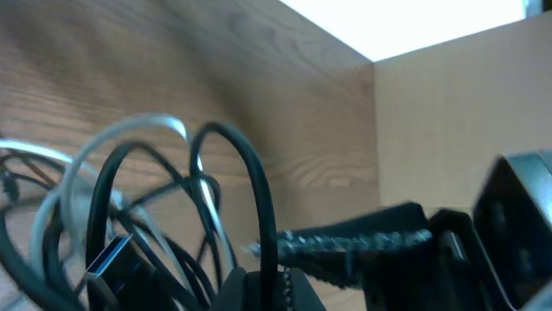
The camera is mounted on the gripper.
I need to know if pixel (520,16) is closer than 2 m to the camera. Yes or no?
yes
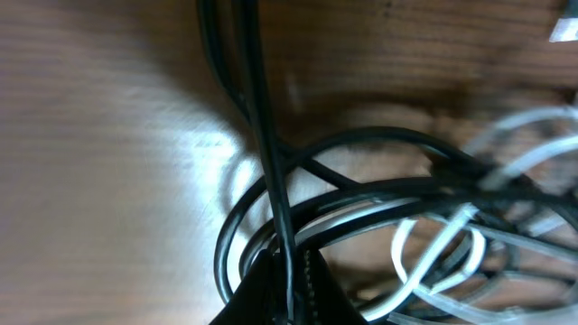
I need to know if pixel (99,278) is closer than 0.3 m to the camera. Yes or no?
yes
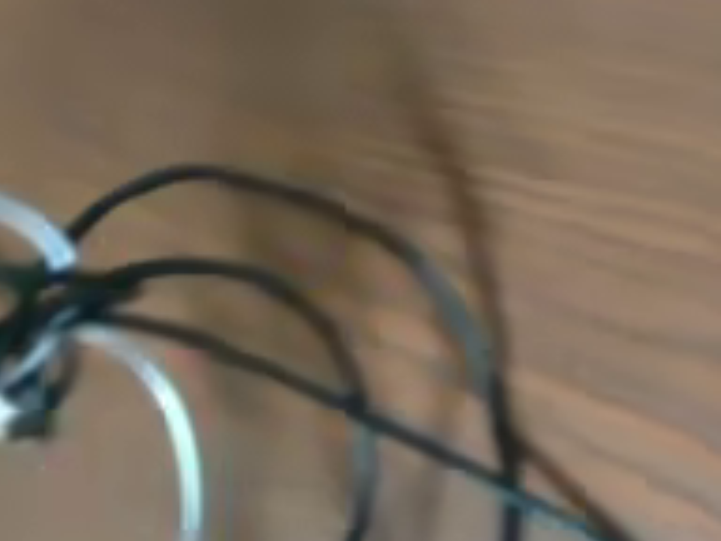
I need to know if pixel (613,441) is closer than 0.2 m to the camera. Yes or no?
no
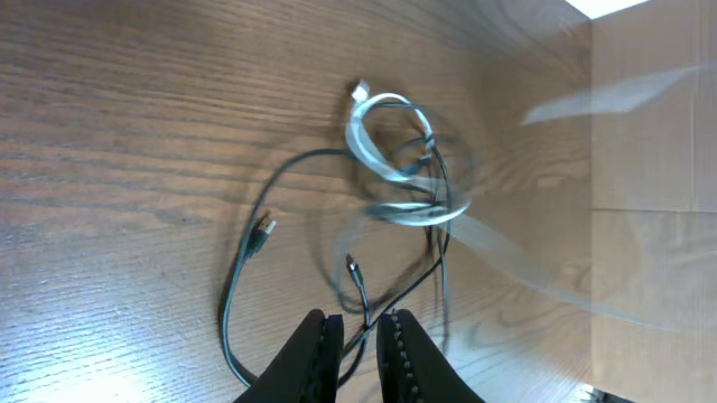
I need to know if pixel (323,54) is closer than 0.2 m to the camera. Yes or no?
no
